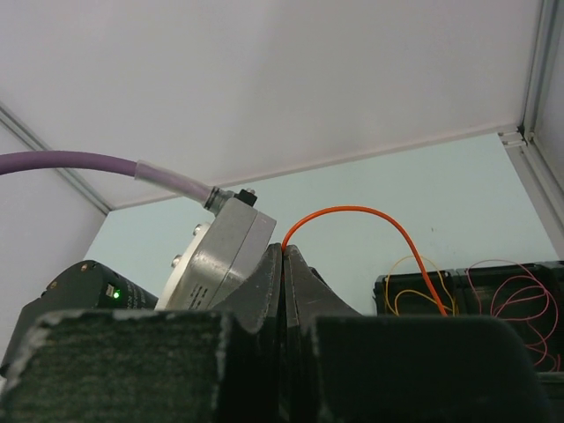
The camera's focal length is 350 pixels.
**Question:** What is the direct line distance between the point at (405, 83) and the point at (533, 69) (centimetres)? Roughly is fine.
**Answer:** Roughly 23 cm.

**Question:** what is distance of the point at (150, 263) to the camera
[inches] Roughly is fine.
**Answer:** Roughly 34 in.

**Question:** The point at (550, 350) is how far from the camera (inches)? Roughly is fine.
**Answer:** Roughly 18 in.

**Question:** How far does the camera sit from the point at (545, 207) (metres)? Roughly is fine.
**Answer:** Roughly 0.61 m.

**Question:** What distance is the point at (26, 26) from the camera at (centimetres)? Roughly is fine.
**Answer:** Roughly 69 cm.

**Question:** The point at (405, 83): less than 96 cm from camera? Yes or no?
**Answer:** Yes.

